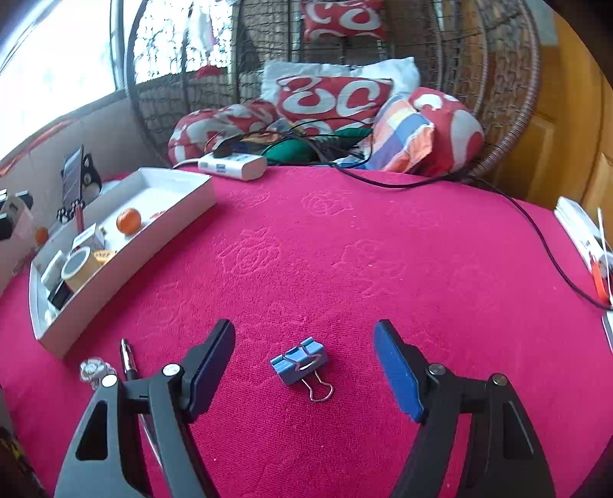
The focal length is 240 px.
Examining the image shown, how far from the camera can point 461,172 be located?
296mm

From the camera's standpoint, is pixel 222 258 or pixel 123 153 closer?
pixel 222 258

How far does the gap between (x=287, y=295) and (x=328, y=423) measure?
103 mm

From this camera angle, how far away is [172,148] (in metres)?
0.45

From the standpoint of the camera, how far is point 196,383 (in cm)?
6.7

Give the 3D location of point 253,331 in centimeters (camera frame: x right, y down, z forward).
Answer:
(-3.7, 5.4, 16.6)

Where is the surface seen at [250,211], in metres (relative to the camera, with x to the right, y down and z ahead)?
(-0.066, -0.058, 0.283)

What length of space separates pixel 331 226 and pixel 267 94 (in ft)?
2.40

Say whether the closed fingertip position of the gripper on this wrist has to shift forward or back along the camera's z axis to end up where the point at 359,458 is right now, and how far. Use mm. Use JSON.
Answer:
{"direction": "back", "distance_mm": 34}

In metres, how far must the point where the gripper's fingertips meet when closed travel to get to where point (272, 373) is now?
0.05

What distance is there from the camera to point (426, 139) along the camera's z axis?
0.27m

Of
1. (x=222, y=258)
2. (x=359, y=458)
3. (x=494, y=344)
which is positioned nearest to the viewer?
(x=359, y=458)

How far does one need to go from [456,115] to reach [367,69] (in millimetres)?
608

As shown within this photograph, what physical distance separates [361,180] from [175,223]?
0.786ft

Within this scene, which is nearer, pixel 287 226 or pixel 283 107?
pixel 287 226

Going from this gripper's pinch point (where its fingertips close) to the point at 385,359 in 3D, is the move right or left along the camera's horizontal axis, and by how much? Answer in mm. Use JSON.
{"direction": "right", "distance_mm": 36}

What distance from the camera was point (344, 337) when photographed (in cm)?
15.6

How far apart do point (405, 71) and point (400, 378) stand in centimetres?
86.4

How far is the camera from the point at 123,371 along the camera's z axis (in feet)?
0.44

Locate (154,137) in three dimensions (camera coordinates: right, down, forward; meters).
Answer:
(-0.388, -0.315, 0.465)

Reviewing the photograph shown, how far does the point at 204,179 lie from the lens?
0.954 ft

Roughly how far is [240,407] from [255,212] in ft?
0.72

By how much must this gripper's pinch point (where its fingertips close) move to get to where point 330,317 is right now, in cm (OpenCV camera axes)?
(1.8, 0.7, 4.0)

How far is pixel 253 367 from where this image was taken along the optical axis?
146 mm

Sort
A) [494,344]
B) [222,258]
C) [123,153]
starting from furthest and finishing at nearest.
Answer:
[123,153] → [222,258] → [494,344]

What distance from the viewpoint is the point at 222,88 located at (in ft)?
2.11

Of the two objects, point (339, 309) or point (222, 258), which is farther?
point (222, 258)
